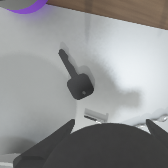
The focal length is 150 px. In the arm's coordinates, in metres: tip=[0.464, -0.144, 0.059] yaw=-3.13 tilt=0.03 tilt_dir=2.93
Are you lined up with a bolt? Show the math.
Bolt: pixel (94, 119)
Going straight down, the gripper lands at: (109, 108)
Gap right in the picture: about -0.016 m
Gap up in the picture: about -0.012 m
Picture right, in the arm's axes = (cos(yaw), sin(yaw)) = (cos(-3.13), sin(-3.13)) = (-1.000, -0.012)
Picture up, in the arm's axes = (-sin(yaw), cos(yaw)) = (0.012, -1.000)
Move = gap right * picture right + gap up * picture up = -0.016 * (-1.000, -0.012) + (-0.012) * (0.012, -1.000) = (0.016, 0.012) m
Goal = tip + move = (0.464, -0.144) + (0.016, 0.012) = (0.480, -0.132) m
Distance to move = sqrt(0.016^2 + 0.012^2) = 0.02000 m
Lined up (within 0.02 m)? 0.02000 >= 0.02, so no
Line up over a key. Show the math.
Key: pixel (76, 80)
Going straight down, the gripper lands at: (109, 108)
Gap right in the picture: about -0.033 m
Gap up in the picture: about 0.032 m
Picture right, in the arm's axes = (cos(yaw), sin(yaw)) = (cos(-3.13), sin(-3.13)) = (-1.000, -0.012)
Picture up, in the arm's axes = (-sin(yaw), cos(yaw)) = (0.012, -1.000)
Move = gap right * picture right + gap up * picture up = -0.033 * (-1.000, -0.012) + 0.032 * (0.012, -1.000) = (0.033, -0.032) m
Goal = tip + move = (0.464, -0.144) + (0.033, -0.032) = (0.497, -0.176) m
Distance to move = sqrt(0.033^2 + (-0.032)^2) = 0.046 m
Lined up before moving (within 0.02 m)? 0.046 >= 0.02, so no
